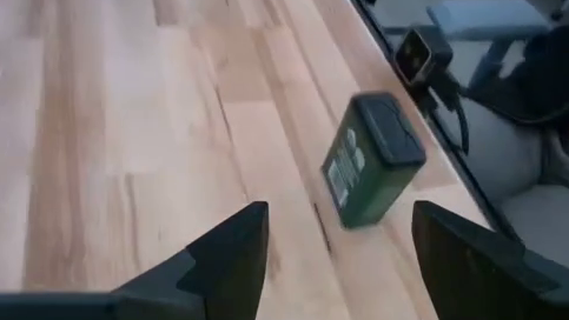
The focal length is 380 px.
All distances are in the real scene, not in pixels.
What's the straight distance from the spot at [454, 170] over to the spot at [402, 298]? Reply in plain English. Straight-line distance, the spot at [454, 170] to the spot at [402, 298]: 13.2 cm.
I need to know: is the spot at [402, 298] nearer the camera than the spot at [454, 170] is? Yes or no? yes
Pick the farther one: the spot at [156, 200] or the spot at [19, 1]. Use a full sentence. Between the spot at [156, 200] and the spot at [19, 1], the more distant from the lens is the spot at [19, 1].
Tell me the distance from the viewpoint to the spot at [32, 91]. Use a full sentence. By my estimate, the spot at [32, 91] is 30.0 cm from the camera.
